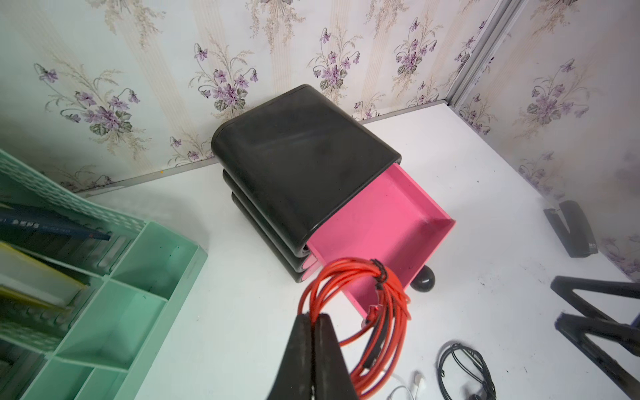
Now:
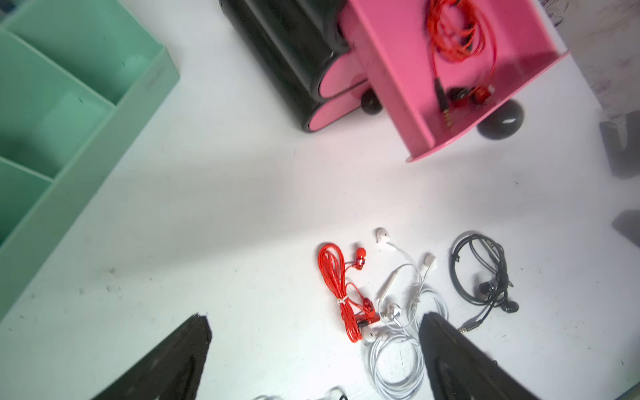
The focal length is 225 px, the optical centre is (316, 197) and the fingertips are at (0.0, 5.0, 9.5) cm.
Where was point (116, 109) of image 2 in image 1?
[168, 302]
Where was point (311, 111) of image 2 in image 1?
[298, 274]
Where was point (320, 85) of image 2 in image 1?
[300, 266]
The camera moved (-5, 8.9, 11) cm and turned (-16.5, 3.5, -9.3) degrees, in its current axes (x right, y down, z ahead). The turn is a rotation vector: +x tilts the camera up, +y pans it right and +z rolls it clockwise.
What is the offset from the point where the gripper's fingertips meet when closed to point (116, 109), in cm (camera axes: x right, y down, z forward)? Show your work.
Match in image 1: (168, 302)
Lens distortion: small, but non-square pixels can throw off triangulation
Depth ≈ 21.5 cm
Right of the camera ≈ -19.2 cm
Down from the camera ≈ -7.9 cm
From the fingertips = (right, down, depth) - fingertips = (-19.2, -7.9, 21.5) - (0.0, 5.0, 9.5) = (-19.2, -12.9, 12.0) cm
Would the fingertips close on that exact spot? no
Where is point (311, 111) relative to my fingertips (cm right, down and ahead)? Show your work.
Match in image 1: (298, 274)
Lens distortion: small, but non-square pixels can throw off triangulation
Depth ≈ 24.4 cm
Right of the camera ≈ -0.5 cm
Down from the camera ≈ -8.8 cm
From the fingertips = (right, down, depth) - fingertips = (-0.5, -8.8, 24.4) - (0.0, 5.0, 9.5) = (-0.5, -13.8, 14.9) cm
Would the fingertips close on that exact spot? no
